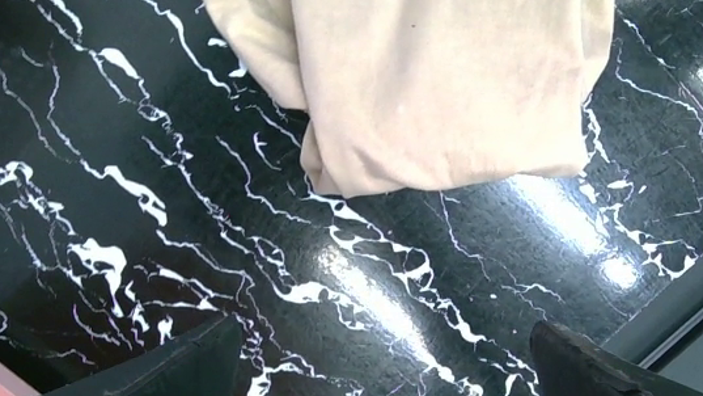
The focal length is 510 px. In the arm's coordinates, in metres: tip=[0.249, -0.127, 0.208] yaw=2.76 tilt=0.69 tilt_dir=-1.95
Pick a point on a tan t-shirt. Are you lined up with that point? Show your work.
Tan t-shirt: at (444, 66)
Where the gripper would land if lowered vertically: (387, 243)
Gap right in the picture: about 0.030 m
Gap up in the picture: about 0.105 m
Picture right, in the arm's axes = (cos(yaw), sin(yaw)) = (cos(2.76), sin(2.76)) = (-0.928, 0.372)
Picture up, in the arm's axes = (-sin(yaw), cos(yaw)) = (-0.372, -0.928)
Move = gap right * picture right + gap up * picture up = 0.030 * (-0.928, 0.372) + 0.105 * (-0.372, -0.928) = (-0.067, -0.086) m
New position = tip + move = (0.249, -0.127) + (-0.067, -0.086) = (0.182, -0.213) m
Distance to move = sqrt((-0.067)^2 + (-0.086)^2) = 0.109 m
Lined up (within 0.02 m)? 0.109 >= 0.02, so no
